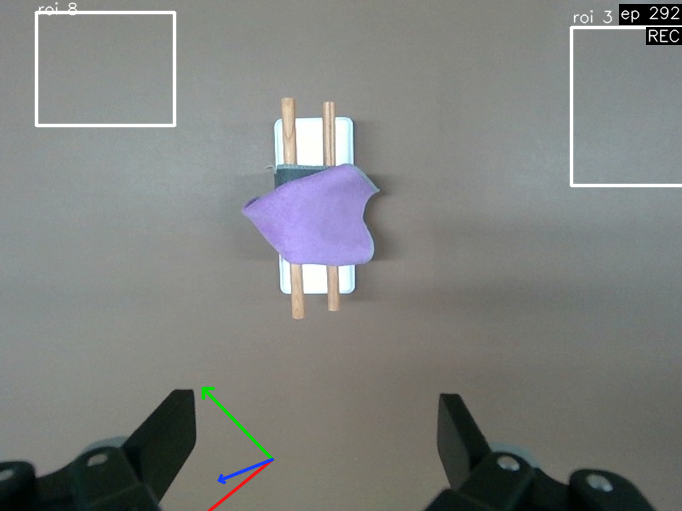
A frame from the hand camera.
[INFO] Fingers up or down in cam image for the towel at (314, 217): Up.
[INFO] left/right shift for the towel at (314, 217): Left: 2 centimetres.
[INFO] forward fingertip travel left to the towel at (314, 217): 29 centimetres.
